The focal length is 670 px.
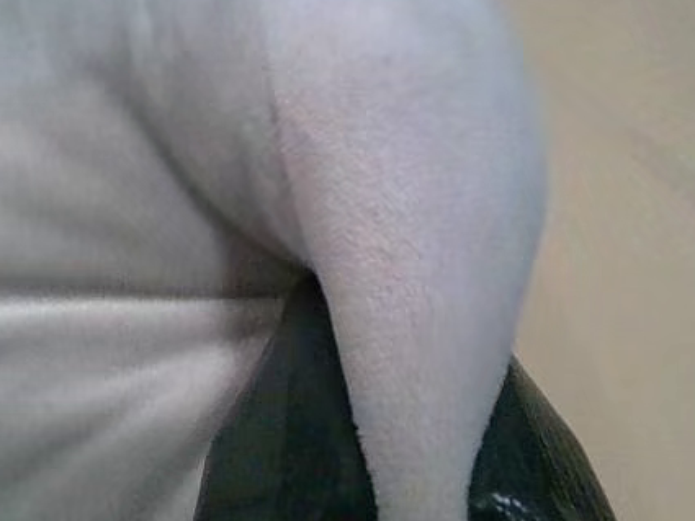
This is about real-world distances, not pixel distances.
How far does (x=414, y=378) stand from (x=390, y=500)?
1.1 cm

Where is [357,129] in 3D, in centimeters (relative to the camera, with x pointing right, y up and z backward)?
(0.1, 1.3, -6.6)

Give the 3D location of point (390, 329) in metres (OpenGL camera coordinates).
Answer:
(0.004, -0.006, -0.061)

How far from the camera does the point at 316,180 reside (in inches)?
2.57

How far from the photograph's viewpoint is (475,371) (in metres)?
0.06

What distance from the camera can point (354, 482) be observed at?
2.24 inches

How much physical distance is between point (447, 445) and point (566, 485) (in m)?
0.01

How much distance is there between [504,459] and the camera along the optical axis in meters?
0.06

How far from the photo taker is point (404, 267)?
0.203 ft

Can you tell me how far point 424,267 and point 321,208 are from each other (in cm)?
1.1

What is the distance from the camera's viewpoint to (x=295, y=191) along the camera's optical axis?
0.222 ft

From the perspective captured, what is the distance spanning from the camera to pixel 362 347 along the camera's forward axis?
0.06 metres

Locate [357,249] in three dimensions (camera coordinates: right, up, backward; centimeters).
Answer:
(0.1, 0.1, -6.2)

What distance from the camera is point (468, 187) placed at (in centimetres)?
6.6

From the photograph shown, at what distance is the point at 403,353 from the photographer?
0.06 meters

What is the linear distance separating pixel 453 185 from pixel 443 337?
1.5cm
